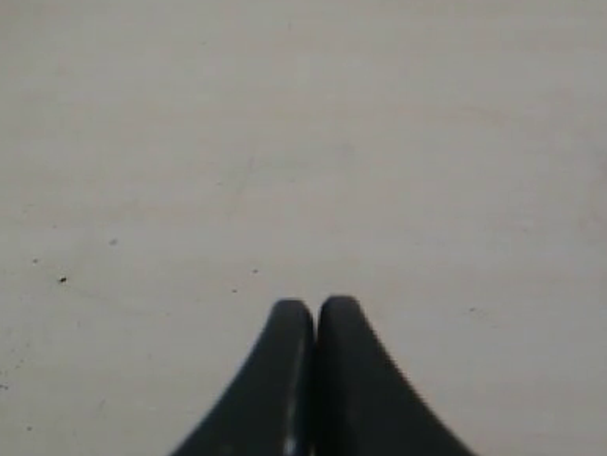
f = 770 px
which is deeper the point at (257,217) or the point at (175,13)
The point at (175,13)
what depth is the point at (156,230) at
41.0 centimetres
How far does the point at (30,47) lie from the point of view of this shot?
56.8 centimetres
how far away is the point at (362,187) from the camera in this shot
42.4 centimetres
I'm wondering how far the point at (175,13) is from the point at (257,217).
25.9 centimetres
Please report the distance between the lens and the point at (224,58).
54.0 centimetres
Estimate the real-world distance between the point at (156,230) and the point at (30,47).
24.2 centimetres
